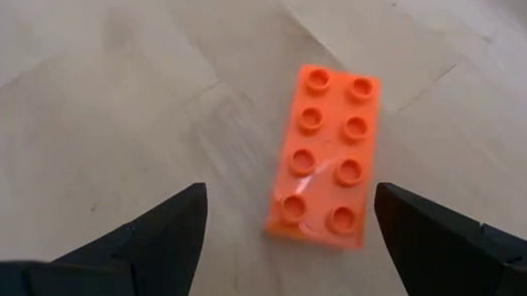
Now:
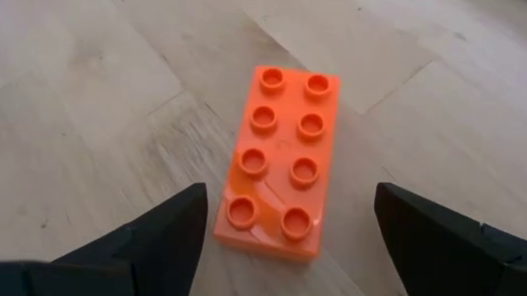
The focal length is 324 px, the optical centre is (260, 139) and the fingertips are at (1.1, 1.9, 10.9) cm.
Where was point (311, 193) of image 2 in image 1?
[356, 193]
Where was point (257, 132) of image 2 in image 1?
[304, 132]
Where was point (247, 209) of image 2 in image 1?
[295, 207]
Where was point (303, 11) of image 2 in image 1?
[339, 4]
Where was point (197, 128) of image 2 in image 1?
[236, 118]
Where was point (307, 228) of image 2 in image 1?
[352, 225]
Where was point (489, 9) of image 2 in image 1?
[513, 9]
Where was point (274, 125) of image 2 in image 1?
[321, 126]
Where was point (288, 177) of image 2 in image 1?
[335, 177]
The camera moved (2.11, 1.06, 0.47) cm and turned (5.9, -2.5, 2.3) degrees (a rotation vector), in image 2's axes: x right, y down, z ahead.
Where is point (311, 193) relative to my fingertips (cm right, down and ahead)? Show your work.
Match in image 1: (356, 193)
Lens distortion: small
With the camera's turn undone = (356, 193) rotated by (-5.9, 2.5, -2.3) degrees = (377, 225)
Disparity in x = 377 - 311 = 66 px
Pixels from centre = 377 - 260 = 117 px
Depth = (focal length * move right - pixels from centre * move ahead) / disparity = (324 * 2.11 - 117 * 0.47) / 66 = (683.64 - 54.99) / 66 = 628.65 / 66 = 9.5 cm
Right of the camera = (x - centre x) * depth / focal length = (311 - 260) * 9.5 / 324 = 1.5 cm
Down from the camera = (y - centre y) * depth / focal length = (193 - 139) * 9.5 / 324 = 1.6 cm
Offset = (right, down, depth) - fingertips = (1.5, 1.6, 9.5) - (1.1, 1.9, 10.9) = (0.4, -0.3, -1.4) cm
Would the fingertips close on that exact spot? yes
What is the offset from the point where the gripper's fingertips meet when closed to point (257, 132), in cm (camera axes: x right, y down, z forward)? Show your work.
Match in image 1: (304, 132)
Lens distortion: small
With the camera's turn undone = (304, 132) rotated by (-5.9, 2.5, -2.3) degrees = (319, 163)
Disparity in x = 319 - 257 = 62 px
Pixels from centre = 319 - 260 = 59 px
Depth = (focal length * move right - pixels from centre * move ahead) / disparity = (324 * 2.11 - 59 * 0.47) / 62 = (683.64 - 27.73) / 62 = 655.91 / 62 = 10.6 cm
Right of the camera = (x - centre x) * depth / focal length = (257 - 260) * 10.6 / 324 = -0.1 cm
Down from the camera = (y - centre y) * depth / focal length = (132 - 139) * 10.6 / 324 = -0.2 cm
Offset = (right, down, depth) - fingertips = (-0.1, -0.2, 10.6) - (1.1, 1.9, 10.9) = (-1.2, -2.1, -0.3) cm
Would the fingertips close on that exact spot? no
